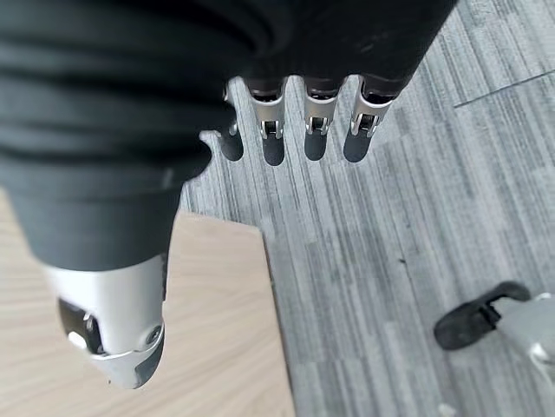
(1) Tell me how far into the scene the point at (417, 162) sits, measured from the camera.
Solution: 22.8 in.
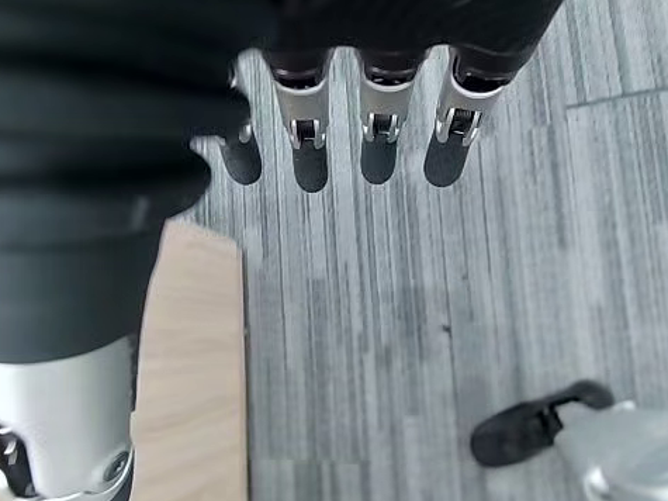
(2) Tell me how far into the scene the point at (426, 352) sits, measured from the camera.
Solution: 24.6 in.
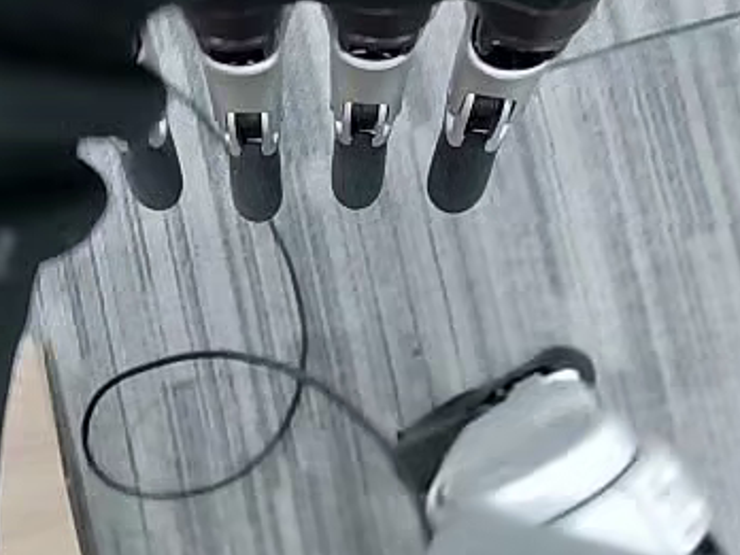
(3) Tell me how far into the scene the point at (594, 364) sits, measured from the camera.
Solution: 24.1 in.
